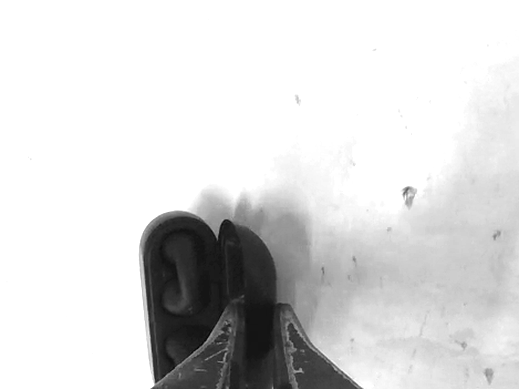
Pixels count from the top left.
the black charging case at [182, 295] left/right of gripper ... left
